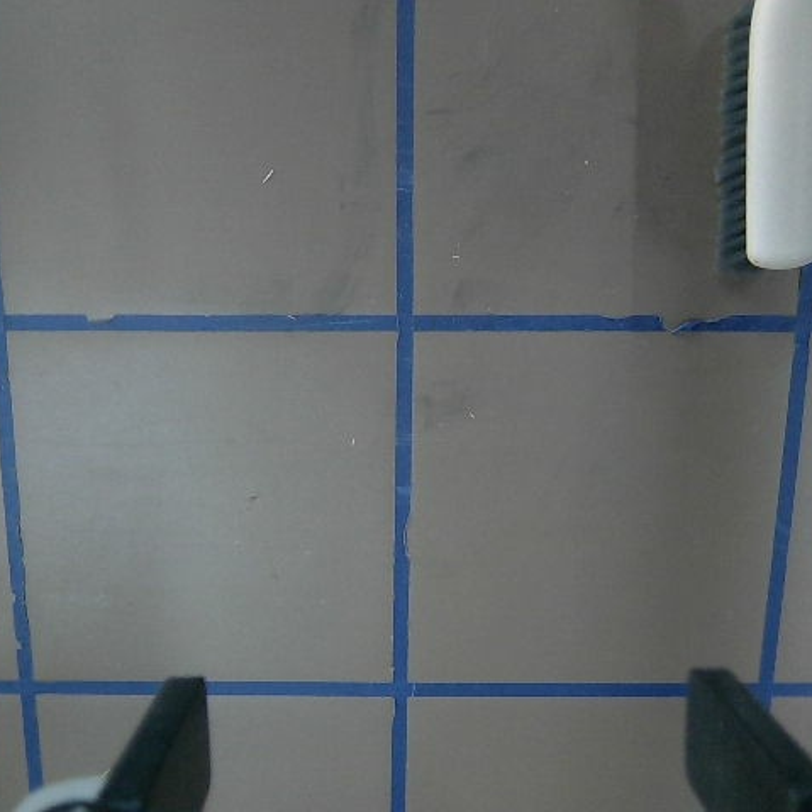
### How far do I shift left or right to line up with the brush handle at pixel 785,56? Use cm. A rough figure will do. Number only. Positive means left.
-18

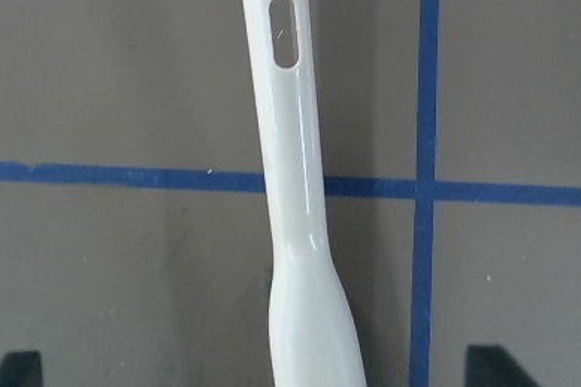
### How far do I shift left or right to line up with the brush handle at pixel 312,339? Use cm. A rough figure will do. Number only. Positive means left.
-3

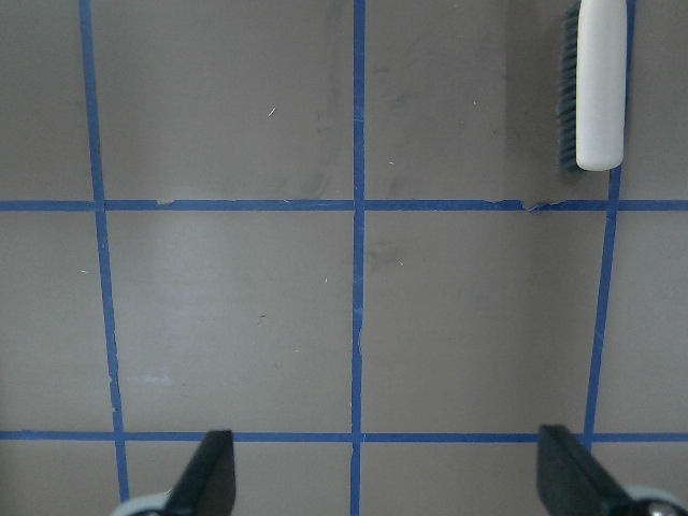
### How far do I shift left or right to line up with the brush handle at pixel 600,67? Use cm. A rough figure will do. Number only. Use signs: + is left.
-18

